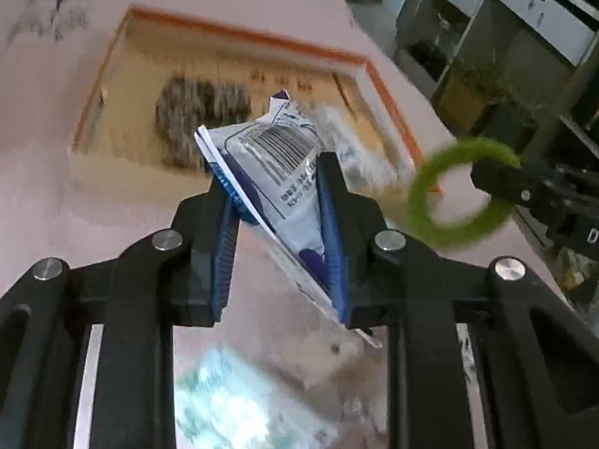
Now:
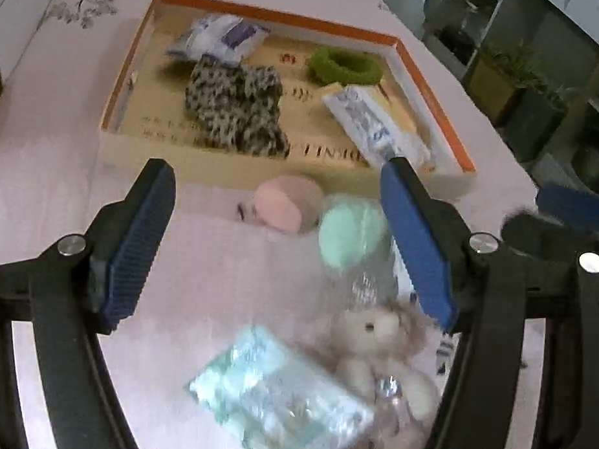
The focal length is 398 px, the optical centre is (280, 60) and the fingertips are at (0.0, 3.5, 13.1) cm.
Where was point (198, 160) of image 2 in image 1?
[166, 180]
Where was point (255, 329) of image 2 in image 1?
[221, 348]
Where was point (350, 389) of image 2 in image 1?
[317, 408]
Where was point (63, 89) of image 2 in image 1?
[34, 105]
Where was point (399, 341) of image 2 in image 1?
[363, 362]
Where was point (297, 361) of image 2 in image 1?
[264, 380]
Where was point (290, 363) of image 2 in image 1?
[257, 382]
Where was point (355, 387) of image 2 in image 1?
[322, 406]
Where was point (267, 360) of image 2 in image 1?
[233, 378]
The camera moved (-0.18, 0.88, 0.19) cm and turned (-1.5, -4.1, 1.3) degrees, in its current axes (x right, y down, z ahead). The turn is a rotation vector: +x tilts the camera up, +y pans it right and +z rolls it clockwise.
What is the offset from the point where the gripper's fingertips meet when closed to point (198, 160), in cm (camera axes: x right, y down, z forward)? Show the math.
In image 1: (166, 180)
Lens distortion: small
Without the rotation = (166, 180) rotated by (1.5, 4.1, -1.3) degrees = (200, 169)
Shift in y = 169 - 160 = 9 px, too small to triangulate
Depth ≈ 25.0 cm
Right of the camera ≈ -5.3 cm
Down from the camera ≈ 6.5 cm
Offset = (right, down, depth) - fingertips = (-5.3, 6.5, 25.0) - (0.0, 3.5, 13.1) = (-5.3, 3.0, 11.9) cm
If I closed now, would that point be between the fingertips? no
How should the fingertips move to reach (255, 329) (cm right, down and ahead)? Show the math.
In image 1: (221, 348)
Lens distortion: too large to triangulate
Depth ≈ 16.1 cm
Right of the camera ≈ -1.2 cm
Down from the camera ≈ 13.1 cm
Offset = (right, down, depth) - fingertips = (-1.2, 13.1, 16.1) - (0.0, 3.5, 13.1) = (-1.2, 9.6, 3.0) cm
If I closed now, would that point be between the fingertips? no
